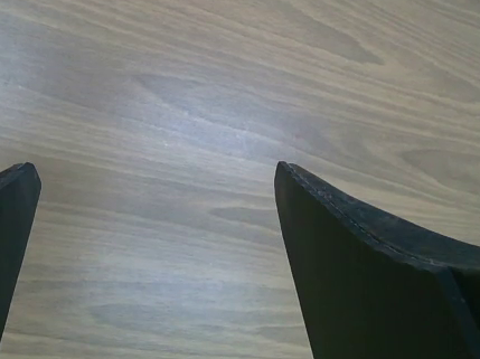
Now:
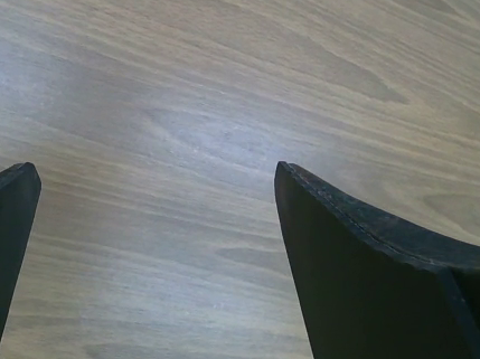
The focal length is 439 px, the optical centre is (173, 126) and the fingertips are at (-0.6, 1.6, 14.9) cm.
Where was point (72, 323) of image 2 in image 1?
[74, 286]
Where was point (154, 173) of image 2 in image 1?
[147, 137]
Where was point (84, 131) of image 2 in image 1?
[77, 98]
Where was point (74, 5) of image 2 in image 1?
out of view
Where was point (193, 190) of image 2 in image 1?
[185, 153]
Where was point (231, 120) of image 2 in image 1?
[218, 84]
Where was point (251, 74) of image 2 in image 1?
[235, 39]
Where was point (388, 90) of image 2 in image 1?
[365, 51]
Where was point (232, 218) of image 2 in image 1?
[223, 179]
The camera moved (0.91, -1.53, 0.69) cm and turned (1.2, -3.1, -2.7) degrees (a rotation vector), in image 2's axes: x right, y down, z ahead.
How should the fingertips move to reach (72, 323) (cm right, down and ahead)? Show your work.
Match in image 1: (74, 286)
Lens distortion: small
With the camera's turn undone = (74, 286) rotated by (-1.2, 3.1, 2.7) degrees = (90, 290)
Shift in y = 290 - 323 = -33 px
Pixels from centre = 290 - 126 = 164 px
Depth = (focal length * move down - pixels from centre * move ahead) / shift = (439 * (-1.53) - 164 * 0.69) / (-33) = (-671.67 - 113.16) / (-33) = -784.83 / (-33) = 23.8 cm
Right of the camera = (x - centre x) * depth / focal length = (72 - 173) * 23.8 / 439 = -5.5 cm
Down from the camera = (y - centre y) * depth / focal length = (323 - 126) * 23.8 / 439 = 10.7 cm
From the fingertips = (right, down, depth) - fingertips = (-5.5, 10.7, 23.8) - (-0.6, 1.6, 14.9) = (-4.9, 9.1, 8.9) cm
If I closed now, would that point be between the fingertips? no
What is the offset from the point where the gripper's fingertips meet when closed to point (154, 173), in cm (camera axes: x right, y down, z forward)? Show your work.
Match in image 1: (147, 137)
Lens distortion: small
With the camera's turn undone = (147, 137) rotated by (-1.2, 3.1, 2.7) degrees = (170, 146)
Shift in y = 146 - 173 = -27 px
Pixels from centre = 146 - 126 = 20 px
Depth = (focal length * move down - pixels from centre * move ahead) / shift = (439 * (-1.53) - 20 * 0.69) / (-27) = (-671.67 - 13.8) / (-27) = -685.47 / (-27) = 25.4 cm
Right of the camera = (x - centre x) * depth / focal length = (154 - 173) * 25.4 / 439 = -1.1 cm
Down from the camera = (y - centre y) * depth / focal length = (173 - 126) * 25.4 / 439 = 2.7 cm
From the fingertips = (right, down, depth) - fingertips = (-1.1, 2.7, 25.4) - (-0.6, 1.6, 14.9) = (-0.5, 1.1, 10.5) cm
If I closed now, would that point be between the fingertips? no
